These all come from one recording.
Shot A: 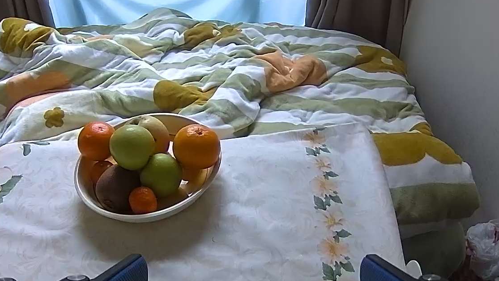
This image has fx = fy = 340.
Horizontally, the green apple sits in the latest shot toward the left.
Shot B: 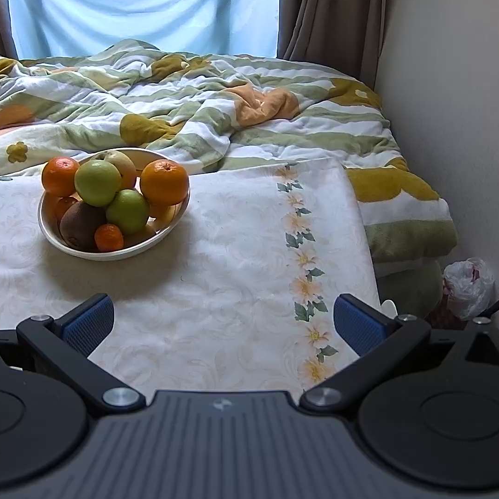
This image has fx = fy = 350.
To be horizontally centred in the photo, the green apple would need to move right.
